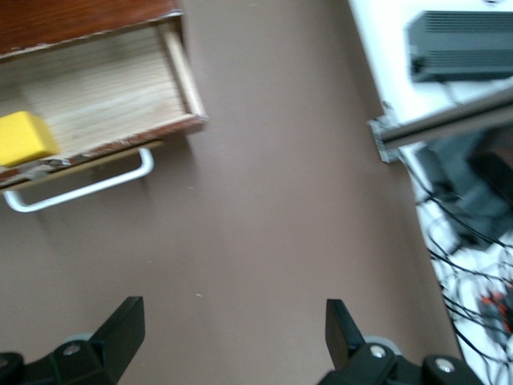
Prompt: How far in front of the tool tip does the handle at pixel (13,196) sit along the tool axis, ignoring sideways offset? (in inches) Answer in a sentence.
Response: In the pointing direction, the distance still to close between the jaws and the handle at pixel (13,196) is 8.6 inches.

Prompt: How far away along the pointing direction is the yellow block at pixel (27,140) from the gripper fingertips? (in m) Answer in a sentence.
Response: In the gripper's forward direction, the gap from the tips to the yellow block at pixel (27,140) measures 0.188 metres.

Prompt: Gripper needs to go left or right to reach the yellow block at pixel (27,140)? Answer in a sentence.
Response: Relative to the end effector, the yellow block at pixel (27,140) falls on the left.

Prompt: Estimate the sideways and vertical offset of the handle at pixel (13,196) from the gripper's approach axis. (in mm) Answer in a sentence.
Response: The in-plane displacement from the gripper axis to the handle at pixel (13,196) amounts to 287 millimetres left and 31 millimetres up.

